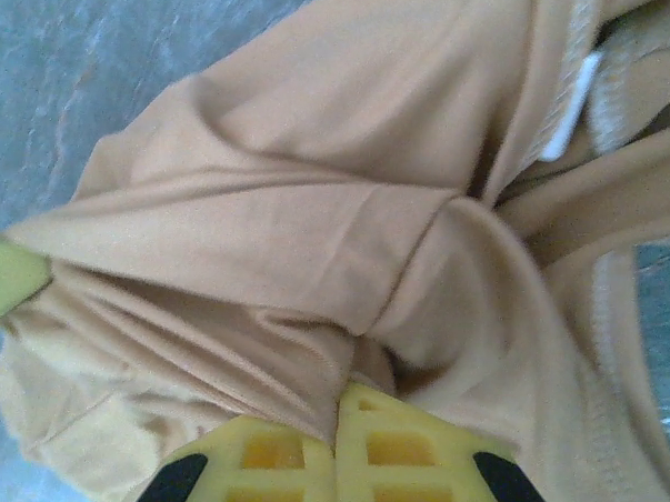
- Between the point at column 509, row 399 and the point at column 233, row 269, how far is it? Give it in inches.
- 3.2 inches
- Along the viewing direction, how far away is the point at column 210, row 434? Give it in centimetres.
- 7.0 centimetres
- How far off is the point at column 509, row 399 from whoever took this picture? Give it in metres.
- 0.119 metres
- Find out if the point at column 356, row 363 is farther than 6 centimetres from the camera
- yes
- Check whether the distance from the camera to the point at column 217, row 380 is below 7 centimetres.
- no
